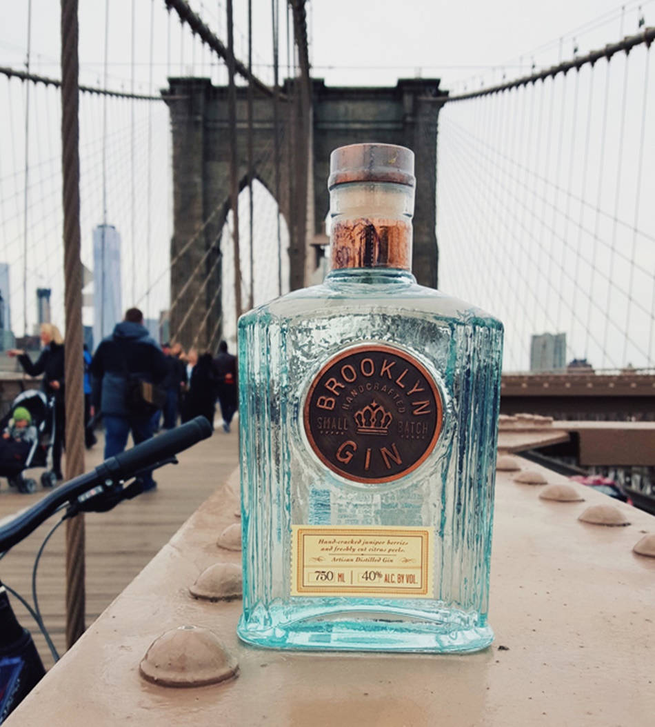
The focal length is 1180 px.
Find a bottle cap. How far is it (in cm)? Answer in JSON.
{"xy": [371, 164], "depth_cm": 49.5}
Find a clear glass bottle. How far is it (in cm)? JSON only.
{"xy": [369, 442], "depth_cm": 48.8}
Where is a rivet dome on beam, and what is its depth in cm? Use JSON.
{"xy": [187, 659], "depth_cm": 45.7}
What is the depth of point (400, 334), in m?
0.490
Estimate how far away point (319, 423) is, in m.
0.491
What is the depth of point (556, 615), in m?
0.524
